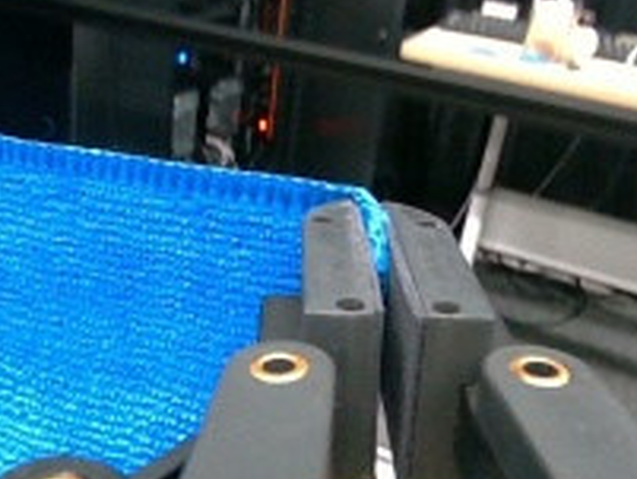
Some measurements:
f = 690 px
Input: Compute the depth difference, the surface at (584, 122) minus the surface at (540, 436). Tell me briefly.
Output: That's about 32.8 inches.
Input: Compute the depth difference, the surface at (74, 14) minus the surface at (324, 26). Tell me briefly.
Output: That's about -25.3 inches.
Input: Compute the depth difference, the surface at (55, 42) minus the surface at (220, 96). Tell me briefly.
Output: That's about -22.6 inches.
